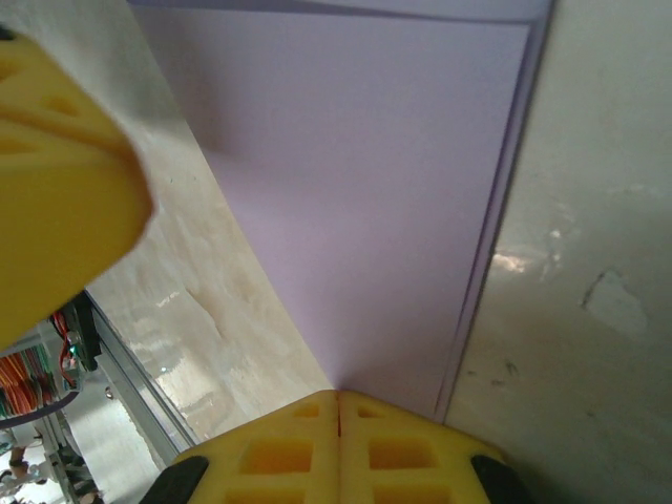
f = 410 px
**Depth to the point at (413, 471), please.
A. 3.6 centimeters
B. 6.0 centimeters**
B. 6.0 centimeters

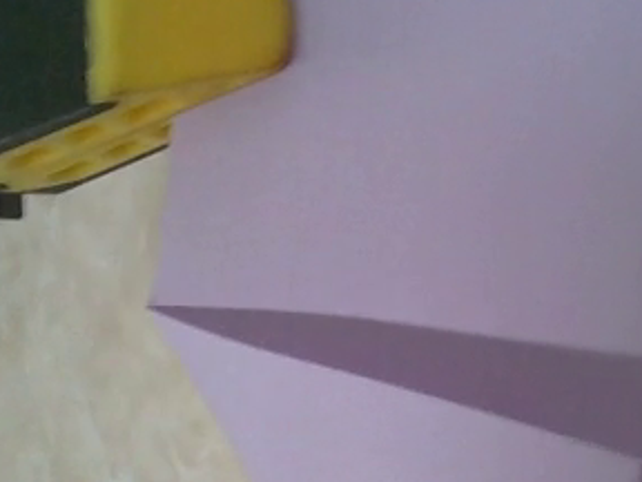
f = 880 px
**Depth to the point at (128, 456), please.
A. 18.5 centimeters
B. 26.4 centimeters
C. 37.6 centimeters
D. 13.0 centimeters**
B. 26.4 centimeters

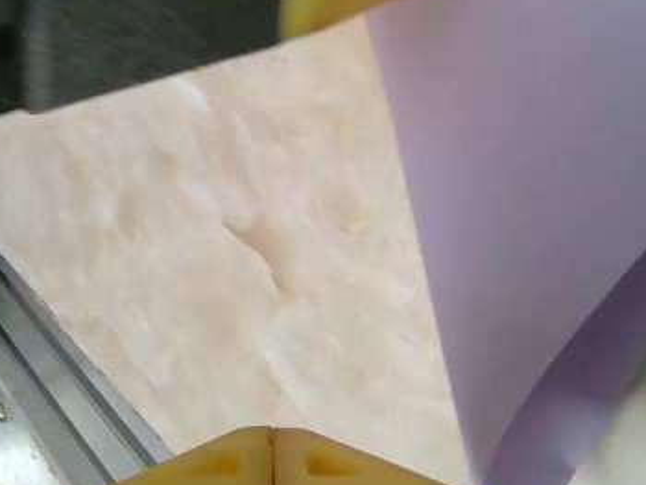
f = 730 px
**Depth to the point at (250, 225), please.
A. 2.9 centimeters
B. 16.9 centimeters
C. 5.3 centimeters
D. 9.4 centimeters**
B. 16.9 centimeters

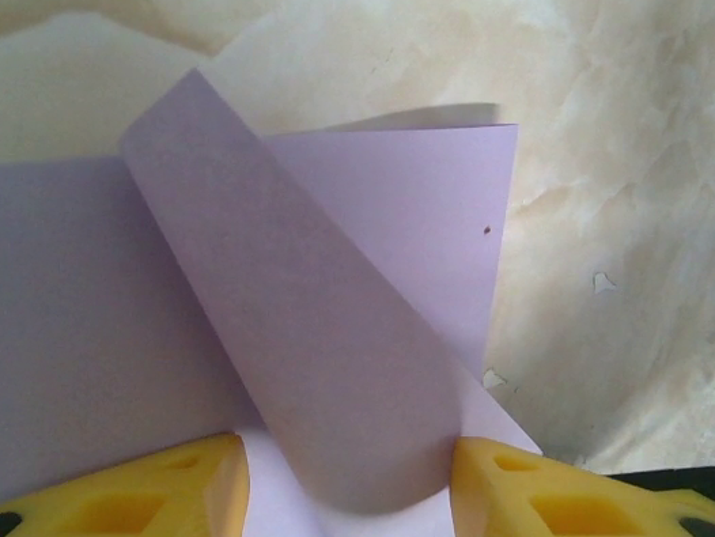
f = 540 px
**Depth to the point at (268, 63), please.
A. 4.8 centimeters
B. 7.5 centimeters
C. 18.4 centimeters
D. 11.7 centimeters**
B. 7.5 centimeters

